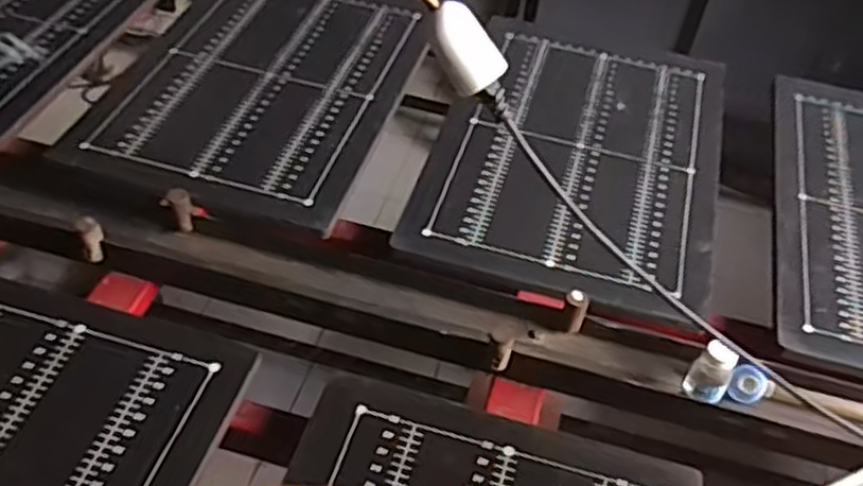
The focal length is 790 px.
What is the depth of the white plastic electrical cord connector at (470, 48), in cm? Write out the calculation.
Endpoints: (436, 10), (491, 87)
Real span ≈ 7.3 cm
Span in pixels = √((491 − 436)² + (87 − 10)²) = 95 px
Distance from the camera = focal length × real span ÷ span in pixels = 790 × 7.3 ÷ 95 = 60.7 cm
